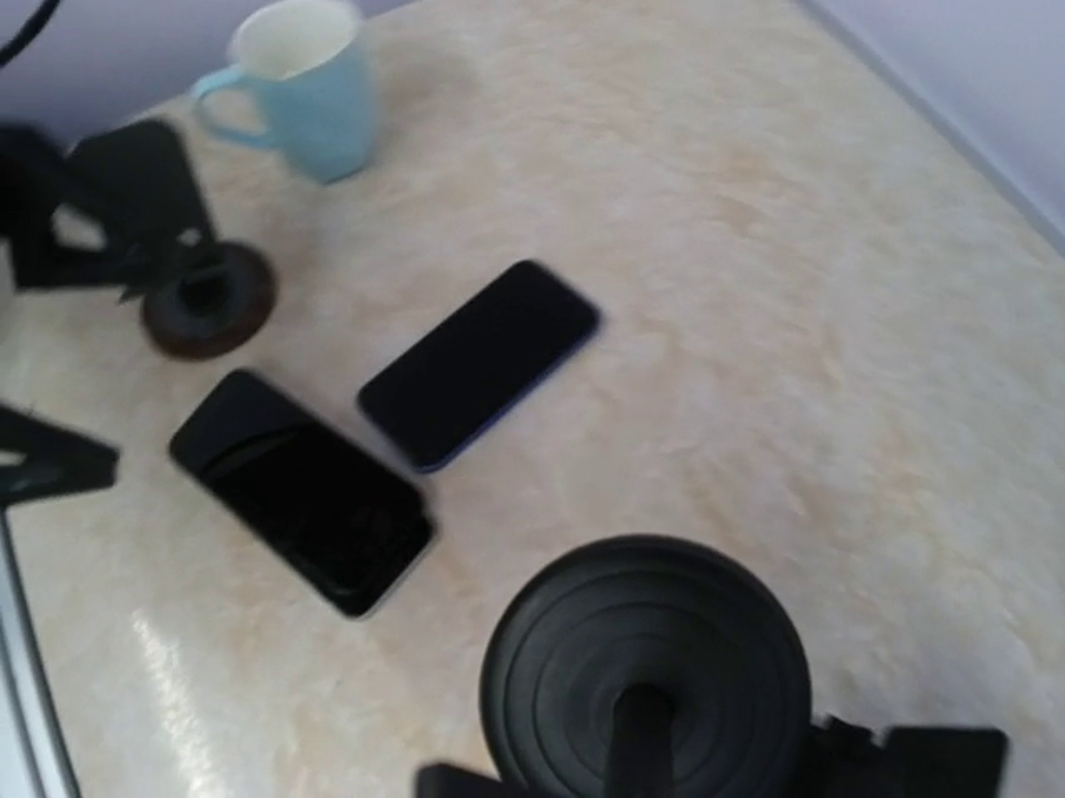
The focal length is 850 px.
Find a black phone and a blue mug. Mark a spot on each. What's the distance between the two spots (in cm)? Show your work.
Black phone: at (471, 369), depth ≈ 49.7 cm
Blue mug: at (297, 54), depth ≈ 53.7 cm
Gap across the image ≈ 24.7 cm
Depth gap = 53.7 − 49.7 = 4.0 cm
Total distance = √(gap across the image² + depth gap²) = √(24.7² + 4.0²) = 25.0 cm
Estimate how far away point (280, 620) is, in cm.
43.9
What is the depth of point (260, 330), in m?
0.527
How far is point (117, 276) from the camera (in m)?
0.294
